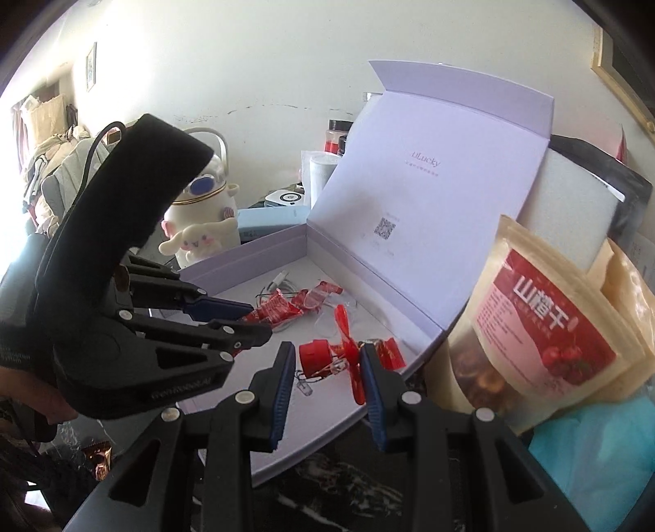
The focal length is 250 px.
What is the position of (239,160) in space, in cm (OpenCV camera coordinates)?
(-24.0, -34.2, 61.2)

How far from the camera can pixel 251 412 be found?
7.2 centimetres

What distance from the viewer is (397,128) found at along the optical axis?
0.249 metres

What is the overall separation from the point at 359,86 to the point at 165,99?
2.425 feet

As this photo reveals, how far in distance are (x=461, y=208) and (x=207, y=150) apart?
0.216m

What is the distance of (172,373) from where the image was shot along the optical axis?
7.9 cm

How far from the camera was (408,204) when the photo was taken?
0.238 metres

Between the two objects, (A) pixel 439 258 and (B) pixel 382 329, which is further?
(B) pixel 382 329

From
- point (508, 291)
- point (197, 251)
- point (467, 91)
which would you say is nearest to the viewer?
point (508, 291)

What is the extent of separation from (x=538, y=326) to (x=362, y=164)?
0.251 metres

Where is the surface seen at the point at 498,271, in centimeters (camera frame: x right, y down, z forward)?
(11.7, -0.8, 14.2)

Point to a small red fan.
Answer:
[342, 351]

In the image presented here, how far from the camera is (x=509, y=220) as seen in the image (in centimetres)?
12.1

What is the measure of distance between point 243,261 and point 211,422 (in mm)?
256

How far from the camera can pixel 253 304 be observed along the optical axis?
291 millimetres

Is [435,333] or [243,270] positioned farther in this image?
[243,270]

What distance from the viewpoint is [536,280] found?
11.6 cm

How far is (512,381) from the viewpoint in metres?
0.130
